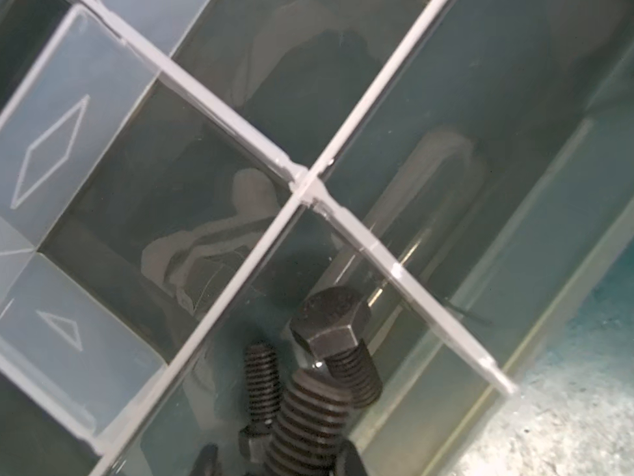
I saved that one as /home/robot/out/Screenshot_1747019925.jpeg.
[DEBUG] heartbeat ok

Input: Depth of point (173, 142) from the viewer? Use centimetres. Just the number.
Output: 14.5
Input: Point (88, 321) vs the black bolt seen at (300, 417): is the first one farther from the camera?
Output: yes
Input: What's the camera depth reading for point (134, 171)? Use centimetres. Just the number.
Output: 14.5
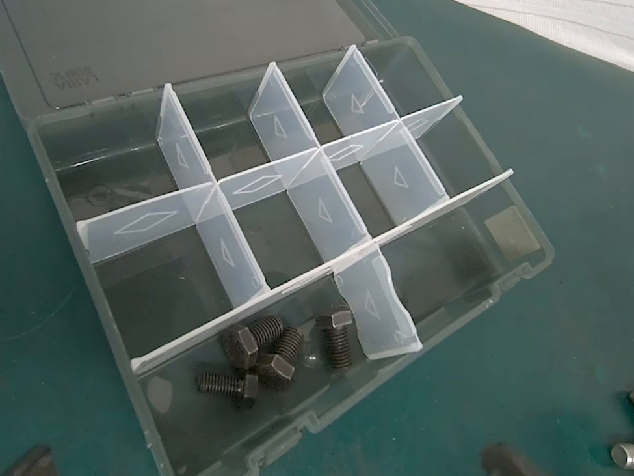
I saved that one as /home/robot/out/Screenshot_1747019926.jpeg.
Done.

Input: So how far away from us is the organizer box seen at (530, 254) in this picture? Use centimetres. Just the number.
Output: 33.5
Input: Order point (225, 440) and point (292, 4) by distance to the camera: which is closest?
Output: point (225, 440)
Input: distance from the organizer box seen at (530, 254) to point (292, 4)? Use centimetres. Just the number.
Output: 27.6
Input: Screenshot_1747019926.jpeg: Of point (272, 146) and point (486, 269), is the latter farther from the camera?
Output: yes
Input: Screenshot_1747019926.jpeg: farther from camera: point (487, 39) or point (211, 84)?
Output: point (487, 39)
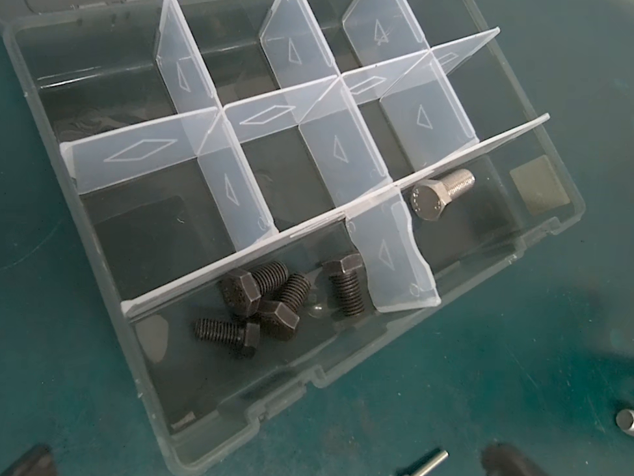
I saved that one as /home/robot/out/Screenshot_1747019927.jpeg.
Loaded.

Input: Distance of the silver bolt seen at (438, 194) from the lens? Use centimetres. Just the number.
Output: 28.9
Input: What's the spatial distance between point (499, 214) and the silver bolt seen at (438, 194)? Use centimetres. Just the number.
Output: 7.5
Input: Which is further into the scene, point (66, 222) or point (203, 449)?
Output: point (66, 222)
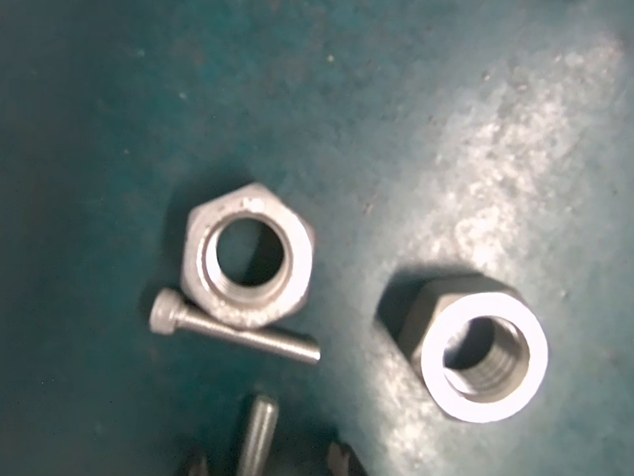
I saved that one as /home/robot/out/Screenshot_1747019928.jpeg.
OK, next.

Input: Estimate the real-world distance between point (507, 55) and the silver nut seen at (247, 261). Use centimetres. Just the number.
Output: 6.4
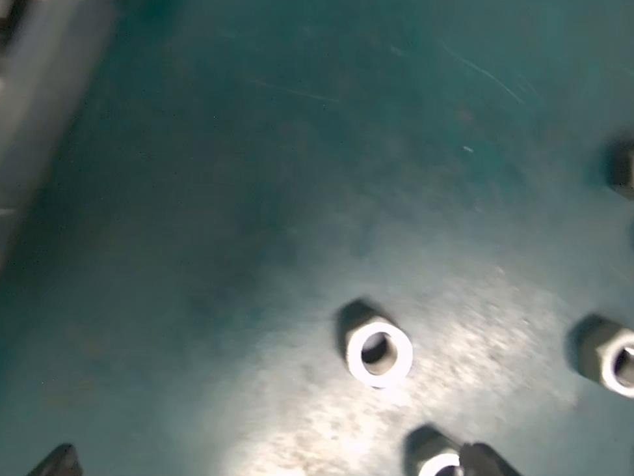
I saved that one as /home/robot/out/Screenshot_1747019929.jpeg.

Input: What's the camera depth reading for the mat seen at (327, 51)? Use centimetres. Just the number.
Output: 17.1
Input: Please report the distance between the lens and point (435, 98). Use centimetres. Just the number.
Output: 17.7
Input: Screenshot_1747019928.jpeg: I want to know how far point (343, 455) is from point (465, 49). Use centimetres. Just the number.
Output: 7.8
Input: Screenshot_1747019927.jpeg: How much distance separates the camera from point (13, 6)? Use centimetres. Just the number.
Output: 21.9
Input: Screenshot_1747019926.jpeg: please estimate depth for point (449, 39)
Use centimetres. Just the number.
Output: 46.1
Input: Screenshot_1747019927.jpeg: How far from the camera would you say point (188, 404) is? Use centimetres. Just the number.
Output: 21.0
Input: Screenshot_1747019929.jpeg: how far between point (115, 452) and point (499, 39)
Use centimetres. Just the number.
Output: 21.7
